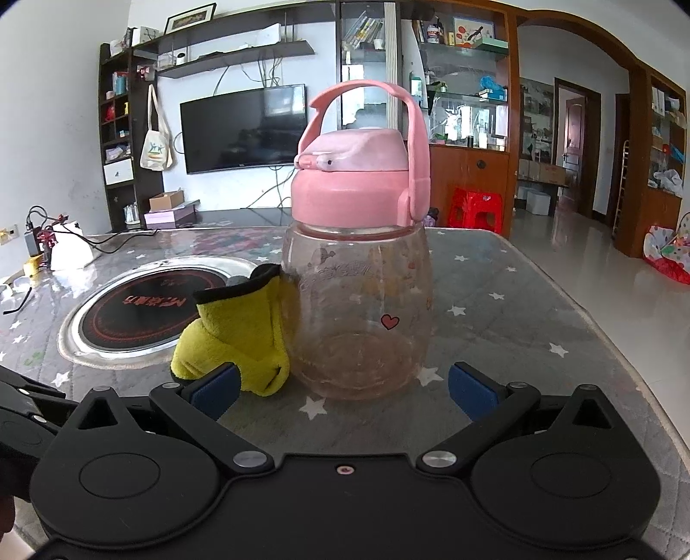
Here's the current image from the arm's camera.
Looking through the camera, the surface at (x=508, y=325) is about 33.7 cm away.
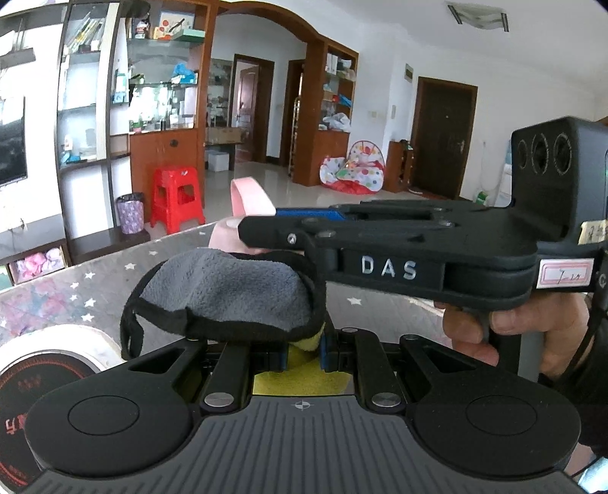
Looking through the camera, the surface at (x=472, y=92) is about 333.1 cm away.
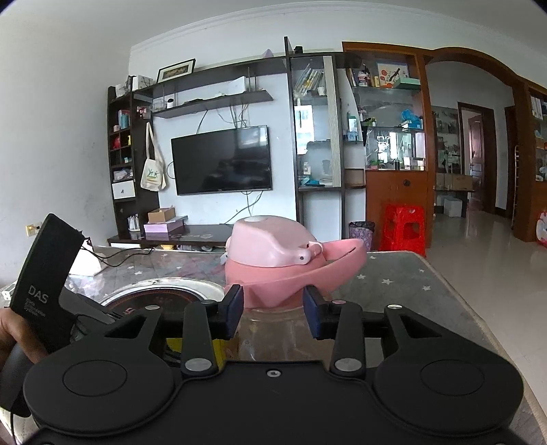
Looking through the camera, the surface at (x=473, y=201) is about 388.4 cm away.
